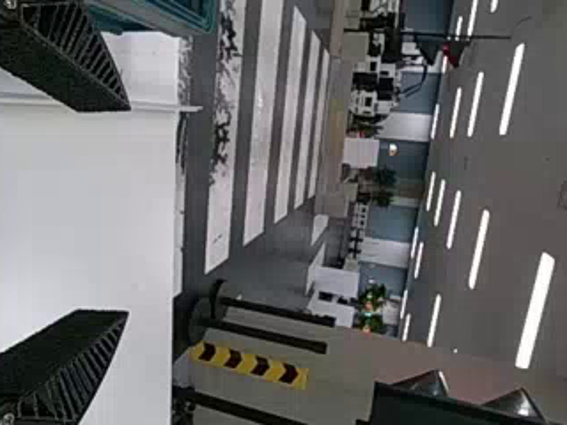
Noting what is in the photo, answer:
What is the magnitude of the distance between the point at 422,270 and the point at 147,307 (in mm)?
11583

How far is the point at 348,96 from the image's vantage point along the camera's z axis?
7.707 meters

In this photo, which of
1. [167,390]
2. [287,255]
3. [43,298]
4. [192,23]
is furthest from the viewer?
[287,255]

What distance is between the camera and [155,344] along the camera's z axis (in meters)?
0.636

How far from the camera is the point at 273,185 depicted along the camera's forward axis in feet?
13.095

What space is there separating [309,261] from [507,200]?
3273 mm

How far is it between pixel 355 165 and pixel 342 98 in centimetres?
196.8

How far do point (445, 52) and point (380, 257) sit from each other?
9.541 meters

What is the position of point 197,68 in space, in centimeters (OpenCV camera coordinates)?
(-48.5, -81.4, 213.5)

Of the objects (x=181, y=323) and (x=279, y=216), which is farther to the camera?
(x=279, y=216)

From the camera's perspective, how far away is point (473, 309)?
5.873 meters

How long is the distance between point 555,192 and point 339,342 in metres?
2.680

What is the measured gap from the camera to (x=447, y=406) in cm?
157.4

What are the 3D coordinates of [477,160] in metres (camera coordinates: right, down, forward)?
(3.514, -0.952, 7.113)

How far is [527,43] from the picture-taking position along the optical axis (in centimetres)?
531.4

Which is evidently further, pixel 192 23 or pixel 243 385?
pixel 243 385

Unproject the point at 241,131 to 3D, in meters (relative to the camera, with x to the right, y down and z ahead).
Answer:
(-0.322, -0.619, 2.936)

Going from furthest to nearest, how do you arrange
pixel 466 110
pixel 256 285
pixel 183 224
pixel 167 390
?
pixel 466 110
pixel 256 285
pixel 183 224
pixel 167 390

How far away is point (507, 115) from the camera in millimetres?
5673

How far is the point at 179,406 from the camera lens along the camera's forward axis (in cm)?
242.6

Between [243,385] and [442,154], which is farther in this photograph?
[442,154]

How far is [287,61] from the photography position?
12.642 feet

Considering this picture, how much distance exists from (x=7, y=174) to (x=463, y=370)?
2984 mm
